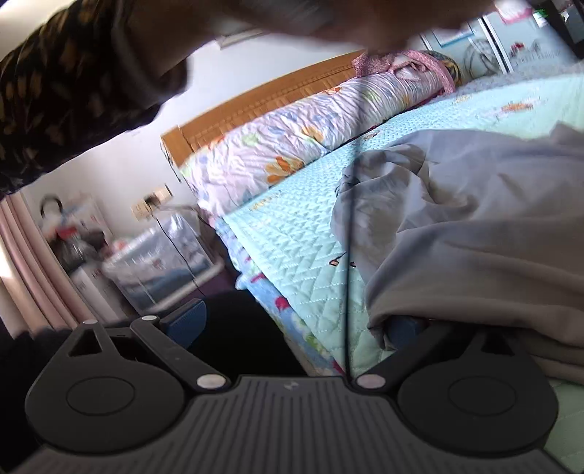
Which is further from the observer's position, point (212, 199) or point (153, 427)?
point (212, 199)

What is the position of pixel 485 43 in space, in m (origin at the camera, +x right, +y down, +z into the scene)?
(1.643, -1.686, 1.436)

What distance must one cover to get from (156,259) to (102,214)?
1.940 ft

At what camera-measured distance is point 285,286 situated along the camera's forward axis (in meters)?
0.252

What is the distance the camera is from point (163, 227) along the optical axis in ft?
3.963

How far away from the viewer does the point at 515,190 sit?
16.2cm

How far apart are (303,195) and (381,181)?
33.1 centimetres

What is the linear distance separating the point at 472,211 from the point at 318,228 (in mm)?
200

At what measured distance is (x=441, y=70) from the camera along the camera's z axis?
111.9cm

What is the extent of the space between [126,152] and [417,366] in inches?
69.79

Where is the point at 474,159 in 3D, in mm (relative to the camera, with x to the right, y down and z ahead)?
(191, -86, 237)

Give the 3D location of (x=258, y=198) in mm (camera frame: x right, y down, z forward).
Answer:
(-127, -140, 929)

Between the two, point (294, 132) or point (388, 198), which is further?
point (294, 132)

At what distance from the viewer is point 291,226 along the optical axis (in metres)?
0.416

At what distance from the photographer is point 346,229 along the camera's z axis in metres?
0.259

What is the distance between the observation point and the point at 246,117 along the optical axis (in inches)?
55.08

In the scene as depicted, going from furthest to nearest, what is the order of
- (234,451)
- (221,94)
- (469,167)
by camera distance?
(221,94)
(469,167)
(234,451)

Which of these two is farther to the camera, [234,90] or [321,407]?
[234,90]

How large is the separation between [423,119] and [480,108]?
24.7 cm

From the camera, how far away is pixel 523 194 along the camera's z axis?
0.501 ft

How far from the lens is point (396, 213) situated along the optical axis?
249 mm

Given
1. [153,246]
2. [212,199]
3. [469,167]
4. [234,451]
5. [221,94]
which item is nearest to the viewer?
[234,451]

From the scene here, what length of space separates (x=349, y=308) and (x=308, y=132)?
0.986 m
